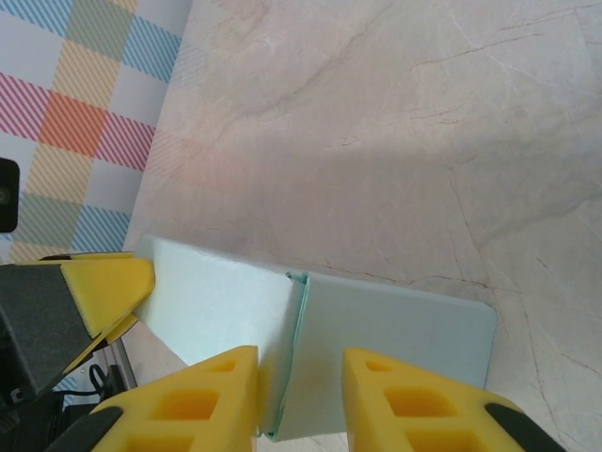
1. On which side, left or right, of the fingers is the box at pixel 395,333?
right
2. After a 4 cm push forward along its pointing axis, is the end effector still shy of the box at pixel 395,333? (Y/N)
N.
